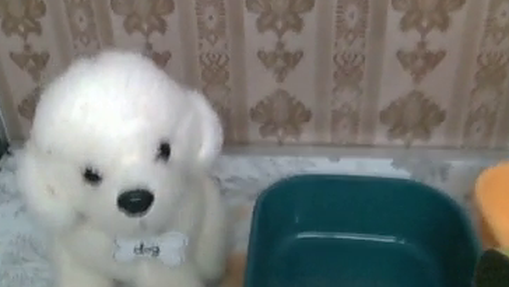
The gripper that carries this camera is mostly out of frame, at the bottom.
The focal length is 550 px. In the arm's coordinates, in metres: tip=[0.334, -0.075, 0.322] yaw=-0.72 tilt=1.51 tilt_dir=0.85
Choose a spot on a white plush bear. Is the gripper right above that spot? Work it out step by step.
White plush bear: pixel (122, 175)
Where the gripper would land: below the image
Error right in the image ≈ -0.055 m
Error up in the image ≈ 0.194 m
Image right, in the arm's axes = (cos(yaw), sin(yaw)) = (cos(-0.72), sin(-0.72)) = (0.752, -0.659)
Image up, in the arm's axes = (-sin(yaw), cos(yaw)) = (0.659, 0.752)
Move = error right · image right + error up · image up = -0.055 · (0.752, -0.659) + 0.194 · (0.659, 0.752) = (0.086, 0.182) m
Target = tip + move = (0.334, -0.075) + (0.086, 0.182) = (0.420, 0.107) m
Distance to move = √(0.086² + 0.182²) = 0.201 m
Lined up (within 0.02 m)? 0.201 ≥ 0.02, so no
